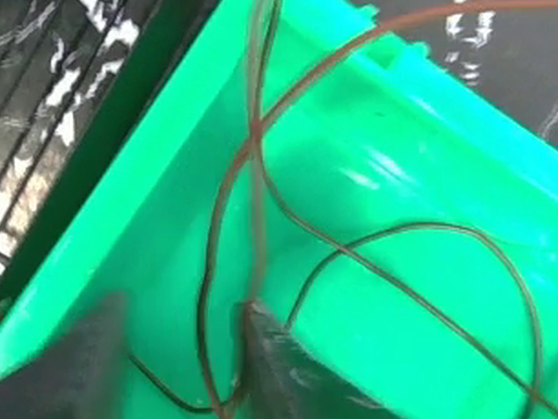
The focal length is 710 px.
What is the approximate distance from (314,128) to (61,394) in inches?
6.01

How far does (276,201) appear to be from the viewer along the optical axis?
22.9 centimetres

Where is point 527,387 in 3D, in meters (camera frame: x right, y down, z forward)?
(0.081, 0.059, 0.243)

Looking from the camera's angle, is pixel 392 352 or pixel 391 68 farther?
pixel 392 352

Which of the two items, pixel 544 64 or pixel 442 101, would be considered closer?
pixel 442 101

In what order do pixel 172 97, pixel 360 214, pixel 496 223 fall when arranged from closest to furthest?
pixel 172 97
pixel 496 223
pixel 360 214

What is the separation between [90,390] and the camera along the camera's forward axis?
0.094 metres

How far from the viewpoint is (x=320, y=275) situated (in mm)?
235

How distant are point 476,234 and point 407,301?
0.101 ft

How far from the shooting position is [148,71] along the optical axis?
18.5 cm

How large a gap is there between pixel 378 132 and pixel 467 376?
0.310ft

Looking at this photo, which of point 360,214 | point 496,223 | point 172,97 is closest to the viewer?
point 172,97

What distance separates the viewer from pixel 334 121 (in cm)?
21.4

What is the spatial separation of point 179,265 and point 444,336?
0.090 meters

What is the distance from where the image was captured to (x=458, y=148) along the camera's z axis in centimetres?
17.0

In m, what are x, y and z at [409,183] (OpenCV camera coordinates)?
(0.040, -0.008, 0.229)

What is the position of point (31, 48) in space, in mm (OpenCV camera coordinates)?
(-80, -52, 222)

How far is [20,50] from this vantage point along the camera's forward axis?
222 mm

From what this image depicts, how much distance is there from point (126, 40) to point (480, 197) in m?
0.118

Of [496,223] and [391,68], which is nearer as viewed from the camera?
[391,68]

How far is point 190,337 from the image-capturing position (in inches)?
9.01

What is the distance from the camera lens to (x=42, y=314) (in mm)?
148
